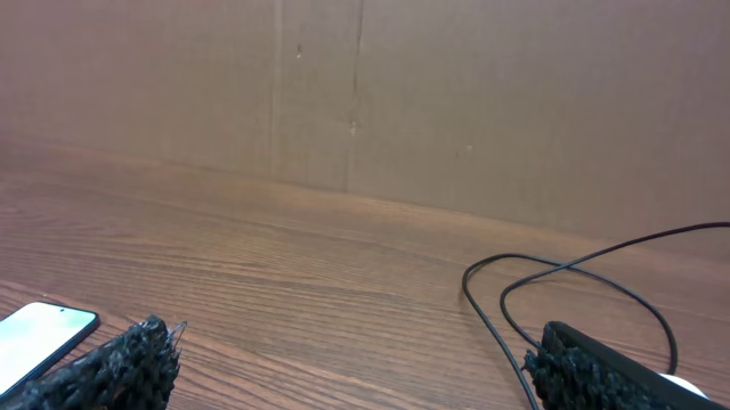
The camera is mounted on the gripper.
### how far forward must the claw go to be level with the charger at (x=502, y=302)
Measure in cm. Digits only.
25.7

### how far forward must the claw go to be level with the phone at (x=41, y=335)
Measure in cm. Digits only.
16.2

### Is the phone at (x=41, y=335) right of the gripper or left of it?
left

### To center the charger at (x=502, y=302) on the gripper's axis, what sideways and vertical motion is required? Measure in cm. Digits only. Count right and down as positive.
15.5, 20.0

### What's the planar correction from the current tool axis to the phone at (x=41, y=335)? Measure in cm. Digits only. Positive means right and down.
-27.2, 15.9

